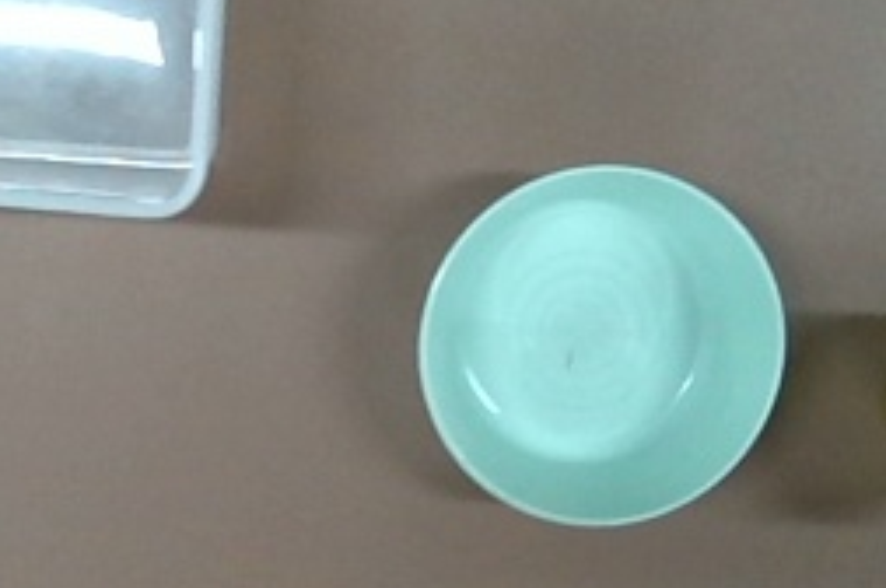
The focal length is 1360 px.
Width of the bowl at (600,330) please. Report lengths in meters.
In reality, the bowl at (600,330) is 0.12 meters wide.
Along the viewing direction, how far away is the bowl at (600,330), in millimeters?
The bowl at (600,330) sits 489 millimeters from the camera.
